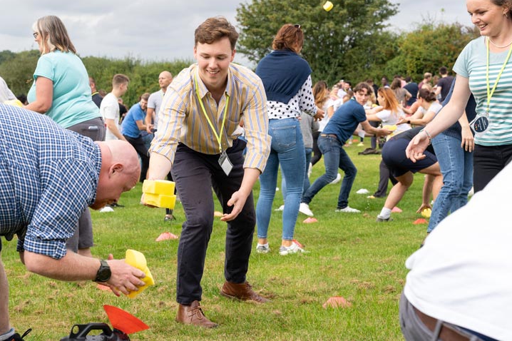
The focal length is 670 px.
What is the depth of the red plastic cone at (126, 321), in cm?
358.8
